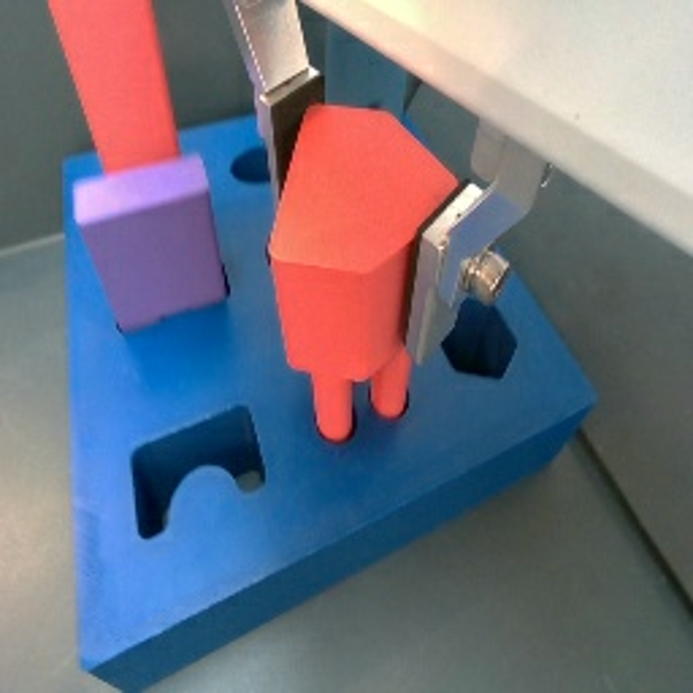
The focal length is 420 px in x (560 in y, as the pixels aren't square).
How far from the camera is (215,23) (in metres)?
0.285

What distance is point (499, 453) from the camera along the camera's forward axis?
0.606 ft

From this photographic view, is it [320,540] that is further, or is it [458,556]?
[458,556]

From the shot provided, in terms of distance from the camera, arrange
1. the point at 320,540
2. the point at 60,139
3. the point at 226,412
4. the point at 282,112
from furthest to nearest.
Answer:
the point at 60,139, the point at 226,412, the point at 320,540, the point at 282,112

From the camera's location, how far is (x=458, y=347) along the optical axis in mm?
251

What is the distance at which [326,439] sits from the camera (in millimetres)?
183

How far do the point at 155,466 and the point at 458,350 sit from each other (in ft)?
0.561

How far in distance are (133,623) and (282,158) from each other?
0.132 metres

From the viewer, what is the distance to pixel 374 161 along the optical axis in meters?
0.126

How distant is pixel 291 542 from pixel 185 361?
8.2cm

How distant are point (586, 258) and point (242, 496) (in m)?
0.222

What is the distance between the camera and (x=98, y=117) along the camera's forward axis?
0.198 metres

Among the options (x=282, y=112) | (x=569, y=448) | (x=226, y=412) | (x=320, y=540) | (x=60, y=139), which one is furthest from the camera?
(x=60, y=139)

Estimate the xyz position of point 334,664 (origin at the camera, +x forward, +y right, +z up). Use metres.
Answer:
(0.187, -0.002, -0.106)

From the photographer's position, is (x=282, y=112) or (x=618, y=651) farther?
(x=618, y=651)

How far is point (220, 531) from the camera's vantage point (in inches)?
6.38

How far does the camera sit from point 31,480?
0.218 meters

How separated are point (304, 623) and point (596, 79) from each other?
190 millimetres

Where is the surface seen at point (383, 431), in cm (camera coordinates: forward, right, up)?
(18.6, 1.9, -2.8)

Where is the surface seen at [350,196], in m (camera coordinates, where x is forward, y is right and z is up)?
(0.120, 0.003, 0.032)

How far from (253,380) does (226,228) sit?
0.082 m

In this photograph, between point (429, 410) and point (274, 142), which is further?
point (429, 410)

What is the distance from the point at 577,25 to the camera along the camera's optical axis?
0.062 meters
